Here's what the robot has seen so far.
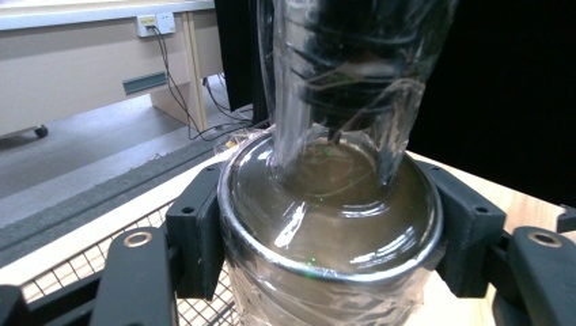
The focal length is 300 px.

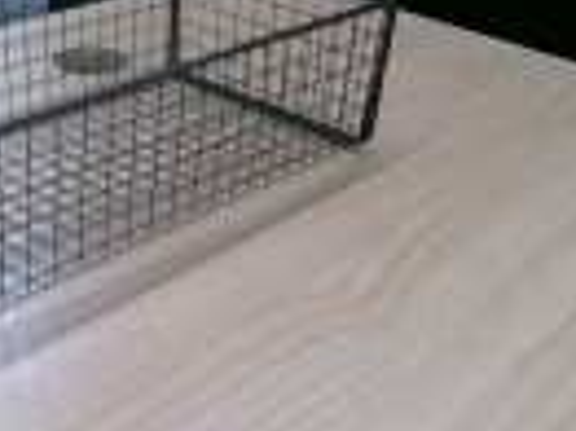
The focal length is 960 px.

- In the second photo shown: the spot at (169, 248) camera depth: 1.4 ft
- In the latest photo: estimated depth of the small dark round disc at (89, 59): 2.0 ft
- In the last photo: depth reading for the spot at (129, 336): 1.2 ft
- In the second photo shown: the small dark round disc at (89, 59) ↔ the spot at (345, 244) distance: 0.8 ft
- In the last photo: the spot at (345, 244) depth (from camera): 1.4 ft
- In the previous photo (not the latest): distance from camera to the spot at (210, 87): 6.5 ft
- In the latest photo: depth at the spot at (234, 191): 1.5 ft
